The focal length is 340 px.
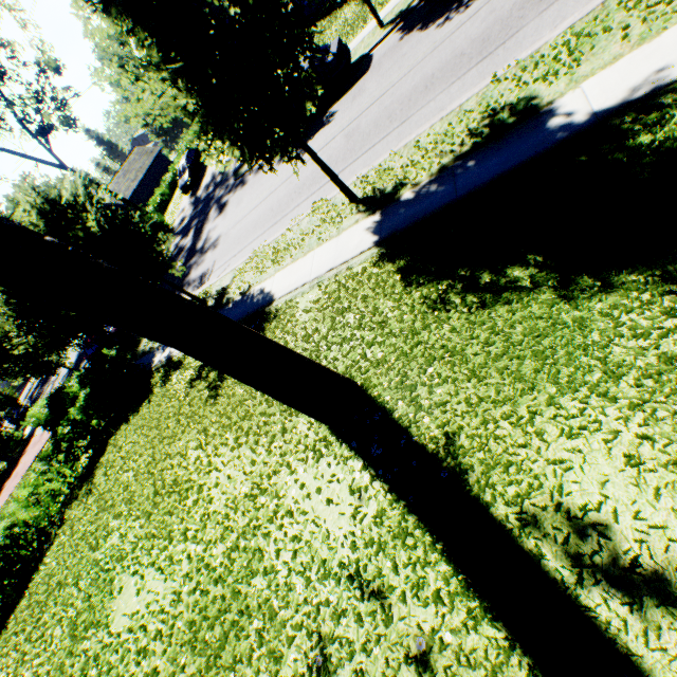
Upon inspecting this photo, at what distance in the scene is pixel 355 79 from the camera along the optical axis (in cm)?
1401

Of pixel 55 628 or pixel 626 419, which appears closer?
pixel 626 419

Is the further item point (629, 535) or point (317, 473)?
point (317, 473)

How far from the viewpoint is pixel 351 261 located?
7.89 meters

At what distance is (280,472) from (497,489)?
353 cm

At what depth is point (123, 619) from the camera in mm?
6316

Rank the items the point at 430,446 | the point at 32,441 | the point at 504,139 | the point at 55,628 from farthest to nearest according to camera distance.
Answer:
the point at 32,441, the point at 55,628, the point at 504,139, the point at 430,446

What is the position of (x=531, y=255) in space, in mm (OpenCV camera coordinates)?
(2638, -1135, 4625)

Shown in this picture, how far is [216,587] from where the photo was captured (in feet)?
16.9

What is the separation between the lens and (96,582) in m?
7.73

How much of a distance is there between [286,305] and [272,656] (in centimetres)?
703

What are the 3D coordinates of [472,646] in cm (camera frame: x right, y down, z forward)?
(109, 250, 275)

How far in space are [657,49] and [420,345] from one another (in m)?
5.53

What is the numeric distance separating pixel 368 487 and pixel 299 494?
1.29 meters

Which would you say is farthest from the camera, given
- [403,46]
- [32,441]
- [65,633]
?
[32,441]

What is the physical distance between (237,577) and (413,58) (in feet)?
47.5

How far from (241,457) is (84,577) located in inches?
229

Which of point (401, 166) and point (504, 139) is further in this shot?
point (401, 166)

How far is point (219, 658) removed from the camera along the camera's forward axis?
14.3 ft

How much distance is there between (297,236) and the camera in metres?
10.6

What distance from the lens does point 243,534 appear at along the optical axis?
5391mm

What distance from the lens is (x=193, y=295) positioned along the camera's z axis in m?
13.5

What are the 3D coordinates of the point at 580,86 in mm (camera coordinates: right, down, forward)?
(4017, -4192, 5625)
